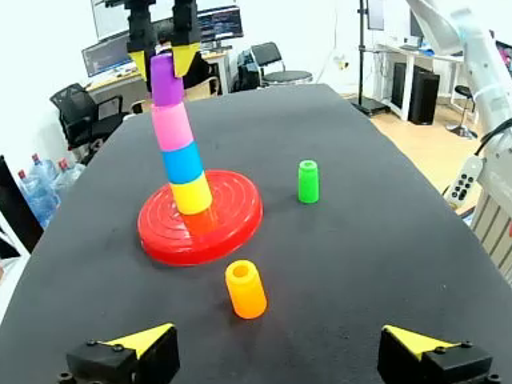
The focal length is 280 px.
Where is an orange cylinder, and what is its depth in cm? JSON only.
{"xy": [247, 295], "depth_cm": 23.6}
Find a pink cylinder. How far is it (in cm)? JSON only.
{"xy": [171, 122], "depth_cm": 26.9}
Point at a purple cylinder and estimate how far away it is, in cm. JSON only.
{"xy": [167, 88], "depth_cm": 24.6}
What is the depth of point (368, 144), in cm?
50.1
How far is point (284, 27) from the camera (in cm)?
263.4
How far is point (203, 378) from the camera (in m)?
0.211
